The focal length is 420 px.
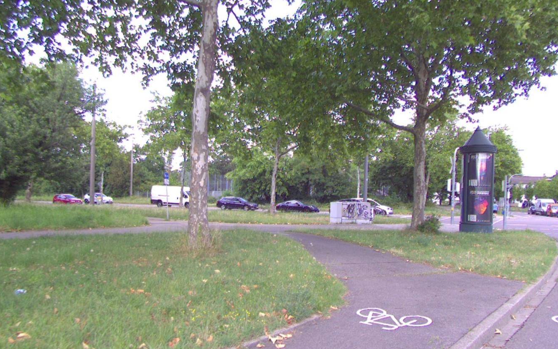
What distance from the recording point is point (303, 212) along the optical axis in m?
35.3

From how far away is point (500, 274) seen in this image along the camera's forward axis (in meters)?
8.22

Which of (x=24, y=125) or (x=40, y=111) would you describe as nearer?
(x=24, y=125)

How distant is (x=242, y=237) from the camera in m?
13.9

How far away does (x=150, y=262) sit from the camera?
7.12 meters

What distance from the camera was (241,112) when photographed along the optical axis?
47.4ft

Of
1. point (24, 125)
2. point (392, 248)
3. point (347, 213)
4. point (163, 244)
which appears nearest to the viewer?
point (163, 244)

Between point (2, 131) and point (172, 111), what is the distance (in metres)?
11.1

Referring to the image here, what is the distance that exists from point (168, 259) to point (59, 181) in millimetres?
20702

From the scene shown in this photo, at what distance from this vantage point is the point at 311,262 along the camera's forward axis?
8237mm

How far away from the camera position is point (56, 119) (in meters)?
21.1

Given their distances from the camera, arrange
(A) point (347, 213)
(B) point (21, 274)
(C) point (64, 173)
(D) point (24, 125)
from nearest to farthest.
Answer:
(B) point (21, 274) < (D) point (24, 125) < (C) point (64, 173) < (A) point (347, 213)

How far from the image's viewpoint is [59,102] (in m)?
21.1

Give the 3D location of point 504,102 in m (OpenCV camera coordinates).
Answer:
(10.12, -3.08, 20.05)

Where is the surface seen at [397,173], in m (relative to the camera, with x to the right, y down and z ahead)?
(19.15, -0.12, 70.16)

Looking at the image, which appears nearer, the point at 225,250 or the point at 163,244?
the point at 225,250

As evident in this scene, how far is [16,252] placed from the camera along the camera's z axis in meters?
8.38

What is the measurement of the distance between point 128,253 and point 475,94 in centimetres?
1669

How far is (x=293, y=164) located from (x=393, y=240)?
48314 millimetres

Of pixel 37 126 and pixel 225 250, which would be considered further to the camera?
pixel 37 126

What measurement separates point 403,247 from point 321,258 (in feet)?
9.99

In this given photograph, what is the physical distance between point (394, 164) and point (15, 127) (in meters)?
53.2

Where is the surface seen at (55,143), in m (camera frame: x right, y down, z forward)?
(-11.85, -1.57, 21.23)
